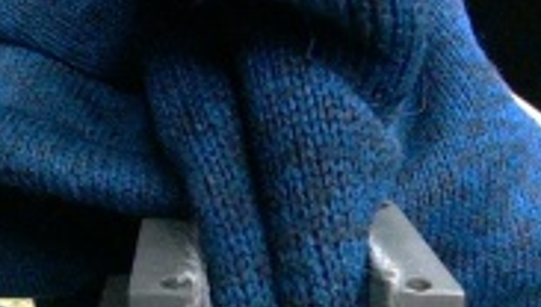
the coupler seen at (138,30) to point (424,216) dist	Not found
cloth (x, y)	(279,290)
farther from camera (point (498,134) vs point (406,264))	Point (498,134)
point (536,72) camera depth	151.7 cm
